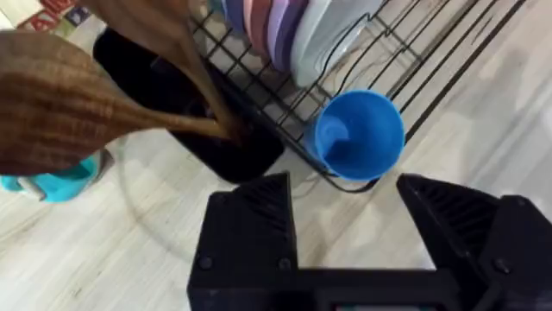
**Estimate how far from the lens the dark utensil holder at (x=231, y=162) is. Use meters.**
0.28

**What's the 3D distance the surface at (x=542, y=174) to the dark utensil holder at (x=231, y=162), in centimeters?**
43

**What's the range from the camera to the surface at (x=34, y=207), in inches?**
13

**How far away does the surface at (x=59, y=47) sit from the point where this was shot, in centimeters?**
15

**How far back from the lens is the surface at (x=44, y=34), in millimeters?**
147

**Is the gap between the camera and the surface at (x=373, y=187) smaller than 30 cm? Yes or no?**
No.

